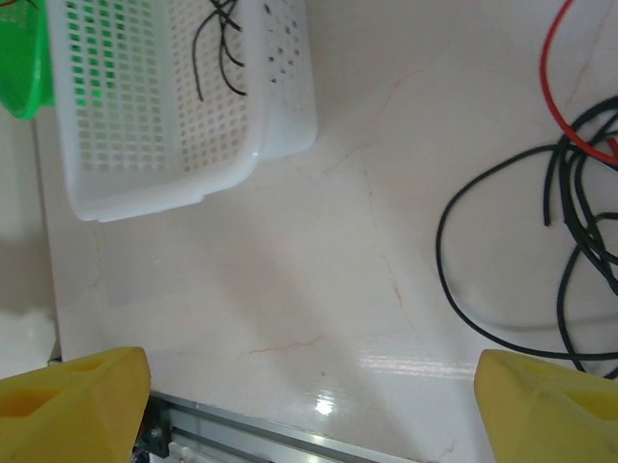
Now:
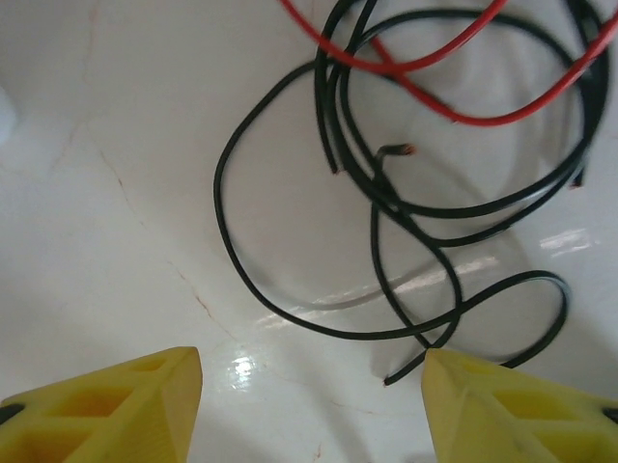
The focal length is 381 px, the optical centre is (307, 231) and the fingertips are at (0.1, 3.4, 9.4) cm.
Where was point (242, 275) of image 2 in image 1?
[441, 281]
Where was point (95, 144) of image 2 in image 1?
[362, 164]
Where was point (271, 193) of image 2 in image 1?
[486, 228]
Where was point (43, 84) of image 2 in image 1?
[343, 120]
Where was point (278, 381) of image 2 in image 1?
[438, 374]
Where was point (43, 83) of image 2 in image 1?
[343, 119]
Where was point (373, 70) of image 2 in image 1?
[604, 161]
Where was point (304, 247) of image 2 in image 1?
[499, 274]
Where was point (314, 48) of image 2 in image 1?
[559, 135]
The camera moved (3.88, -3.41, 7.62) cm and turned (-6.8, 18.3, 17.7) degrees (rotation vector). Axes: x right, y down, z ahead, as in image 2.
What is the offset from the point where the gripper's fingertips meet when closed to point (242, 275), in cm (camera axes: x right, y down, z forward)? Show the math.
Match in image 1: (441, 281)
Lens distortion: small
With the camera's turn undone = (441, 281) rotated by (6.8, -18.3, -17.7) degrees = (317, 212)
Parallax in x = 317 - 242 = 75 px
Pixels from centre = 317 - 307 = 10 px
Depth = (focal length × move right - pixels from centre × move ahead) / parallax = (381 × 3.88 - 10 × 7.62) / 75 = (1478.28 - 76.2) / 75 = 1402.08 / 75 = 18.7 cm
Right of the camera = (x - centre x) × depth / focal length = (242 - 307) × 18.7 / 381 = -3.2 cm
Down from the camera = (y - centre y) × depth / focal length = (275 - 231) × 18.7 / 381 = 2.2 cm
Offset = (right, down, depth) - fingertips = (-3.2, 2.2, 18.7) - (0.1, 3.4, 9.4) = (-3.3, -1.2, 9.3) cm
Is that point where the fingertips would close? no
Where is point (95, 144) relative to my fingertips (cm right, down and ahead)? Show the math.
Match in image 1: (362, 164)
Lens distortion: small
With the camera's turn undone = (362, 164) rotated by (6.8, -18.3, -17.7) degrees = (209, 120)
Parallax in x = 209 - 95 = 114 px
Pixels from centre = 209 - 307 = -98 px
Depth = (focal length × move right - pixels from centre × move ahead) / parallax = (381 × 3.88 - (-98) × 7.62) / 114 = (1478.28 - (-746.76)) / 114 = 2225.04 / 114 = 19.5 cm
Right of the camera ≈ -10.9 cm
Down from the camera ≈ -4.6 cm
Offset = (right, down, depth) - fingertips = (-10.9, -4.6, 19.5) - (0.1, 3.4, 9.4) = (-11.0, -8.0, 10.1) cm
Is that point where the fingertips would close? no
